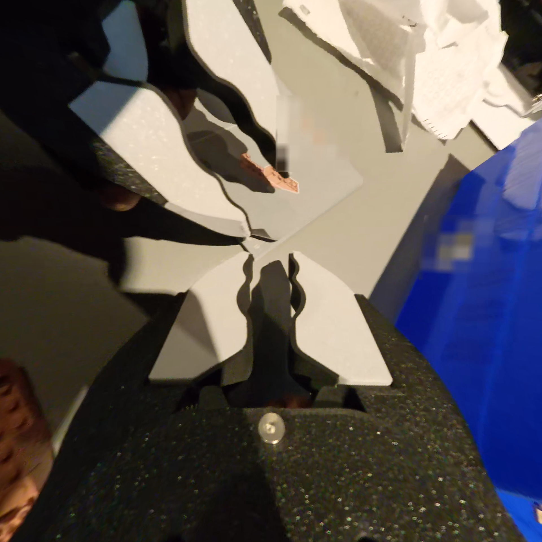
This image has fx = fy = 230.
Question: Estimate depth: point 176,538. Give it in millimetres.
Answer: About 37 millimetres

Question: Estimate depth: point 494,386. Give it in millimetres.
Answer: About 87 millimetres

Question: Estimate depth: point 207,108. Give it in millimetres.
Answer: About 176 millimetres

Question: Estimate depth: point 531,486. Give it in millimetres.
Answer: About 63 millimetres

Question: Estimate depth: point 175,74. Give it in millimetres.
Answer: About 110 millimetres

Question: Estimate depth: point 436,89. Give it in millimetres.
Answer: About 236 millimetres

